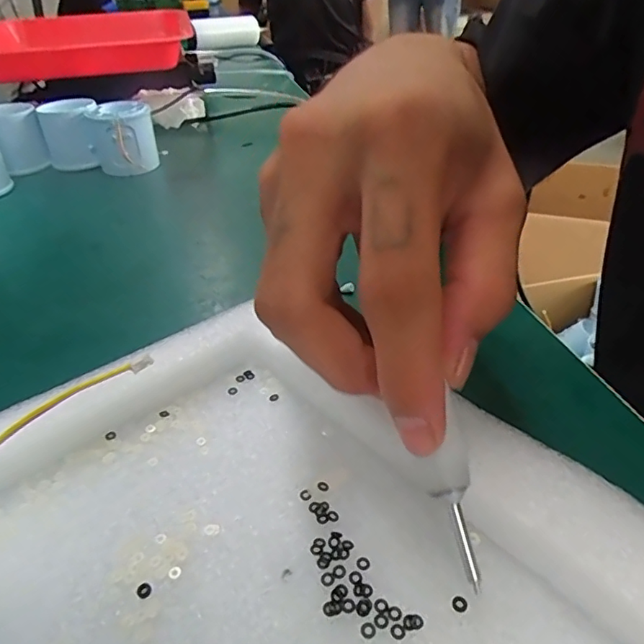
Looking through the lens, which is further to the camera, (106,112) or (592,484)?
(106,112)

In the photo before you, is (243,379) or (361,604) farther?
(243,379)

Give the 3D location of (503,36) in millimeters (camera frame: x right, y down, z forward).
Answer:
(100, -157, 286)

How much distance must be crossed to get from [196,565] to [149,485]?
0.115 feet

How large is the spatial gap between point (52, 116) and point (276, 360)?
38.1 centimetres

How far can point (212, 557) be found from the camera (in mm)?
153

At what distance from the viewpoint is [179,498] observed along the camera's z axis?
17.1cm

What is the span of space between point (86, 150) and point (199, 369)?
354 mm

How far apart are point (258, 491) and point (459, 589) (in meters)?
0.068

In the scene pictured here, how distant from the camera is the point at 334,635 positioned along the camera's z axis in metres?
0.135

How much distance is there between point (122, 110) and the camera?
443mm

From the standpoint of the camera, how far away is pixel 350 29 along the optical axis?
1635 mm

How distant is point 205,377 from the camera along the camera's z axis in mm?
213

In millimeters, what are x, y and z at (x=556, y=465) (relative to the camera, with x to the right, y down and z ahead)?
(69, 42, 154)

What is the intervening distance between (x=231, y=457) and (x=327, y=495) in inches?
1.50

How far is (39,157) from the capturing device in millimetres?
465

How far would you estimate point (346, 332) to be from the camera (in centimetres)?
14.4

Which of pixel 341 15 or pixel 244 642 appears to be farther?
pixel 341 15

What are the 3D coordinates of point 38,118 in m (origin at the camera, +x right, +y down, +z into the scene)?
(-0.249, -0.179, 0.454)

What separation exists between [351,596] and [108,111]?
0.434 meters

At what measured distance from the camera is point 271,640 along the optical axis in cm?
13.4

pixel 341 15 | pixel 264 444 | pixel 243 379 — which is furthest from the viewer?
pixel 341 15

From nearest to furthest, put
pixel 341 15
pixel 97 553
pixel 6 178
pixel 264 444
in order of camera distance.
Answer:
pixel 97 553
pixel 264 444
pixel 6 178
pixel 341 15
